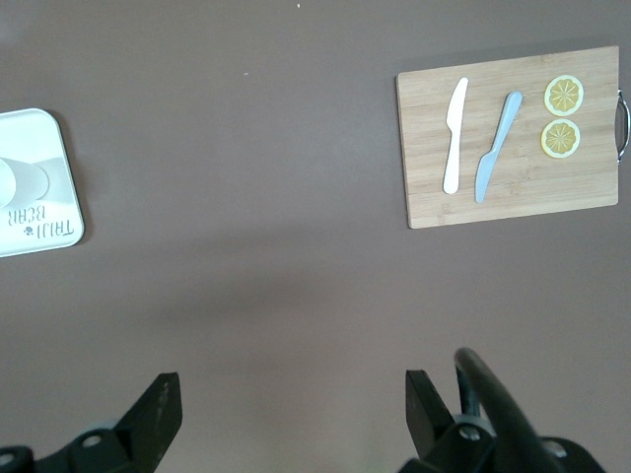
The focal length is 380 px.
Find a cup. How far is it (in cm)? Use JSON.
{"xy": [23, 179], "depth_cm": 54.6}
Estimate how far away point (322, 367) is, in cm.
65.7
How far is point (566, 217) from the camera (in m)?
0.614
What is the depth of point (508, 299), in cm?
63.6
